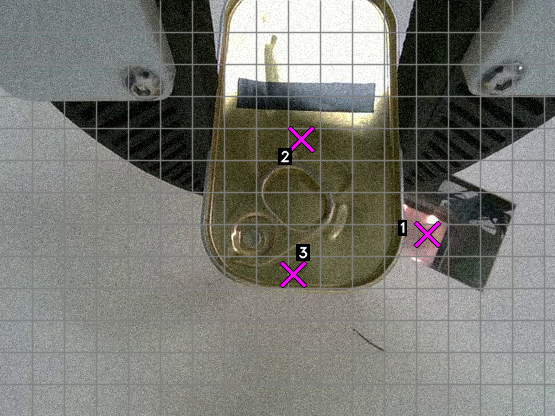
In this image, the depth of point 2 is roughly 9 cm.
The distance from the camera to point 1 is 21 cm.
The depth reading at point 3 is 9 cm.
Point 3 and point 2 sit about 4 cm from each other.
